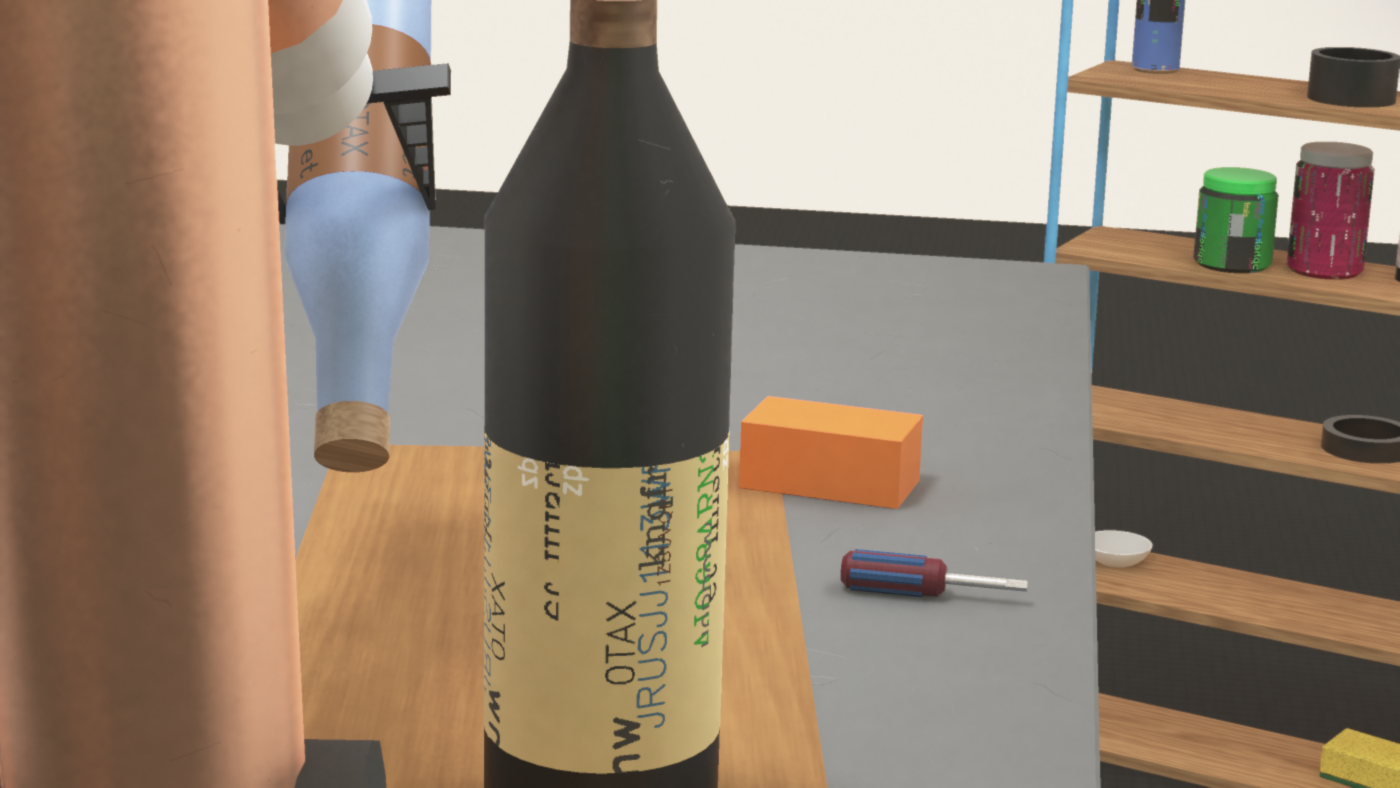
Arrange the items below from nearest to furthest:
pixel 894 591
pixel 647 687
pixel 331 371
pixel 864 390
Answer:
pixel 647 687 → pixel 331 371 → pixel 894 591 → pixel 864 390

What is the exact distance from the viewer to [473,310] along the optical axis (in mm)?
1642

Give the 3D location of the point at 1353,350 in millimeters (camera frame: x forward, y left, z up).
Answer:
(4618, -1188, 79)

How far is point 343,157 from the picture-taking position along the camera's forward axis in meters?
1.048

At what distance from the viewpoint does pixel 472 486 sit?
1.315 metres

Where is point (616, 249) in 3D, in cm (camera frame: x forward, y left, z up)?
(84.9, 2.8, 4.8)

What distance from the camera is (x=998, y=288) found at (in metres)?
1.730

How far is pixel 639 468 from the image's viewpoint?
874 mm

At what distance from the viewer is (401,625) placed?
3.724 ft

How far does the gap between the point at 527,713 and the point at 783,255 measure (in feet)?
3.042

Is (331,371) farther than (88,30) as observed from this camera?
Yes

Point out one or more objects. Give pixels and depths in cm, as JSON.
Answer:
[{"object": "screwdriver", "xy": [910, 575], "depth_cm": 117.7}]

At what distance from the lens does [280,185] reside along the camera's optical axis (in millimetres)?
5675

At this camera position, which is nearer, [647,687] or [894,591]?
[647,687]

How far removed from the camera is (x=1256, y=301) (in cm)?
493.2

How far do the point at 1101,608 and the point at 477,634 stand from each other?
235.3cm

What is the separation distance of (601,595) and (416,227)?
0.757 ft

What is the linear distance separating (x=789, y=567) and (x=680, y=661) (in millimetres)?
316
